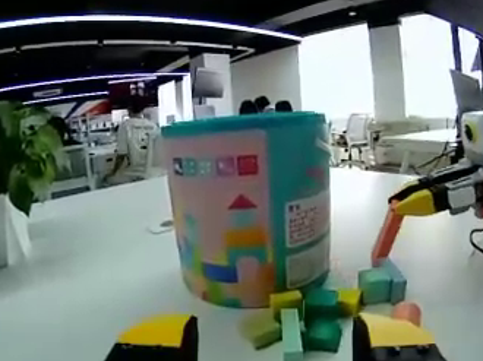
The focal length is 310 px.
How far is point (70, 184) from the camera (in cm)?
237.3
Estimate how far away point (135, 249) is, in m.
0.497
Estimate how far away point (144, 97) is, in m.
3.376
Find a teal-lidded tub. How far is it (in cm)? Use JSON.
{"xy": [249, 176], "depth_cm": 28.7}
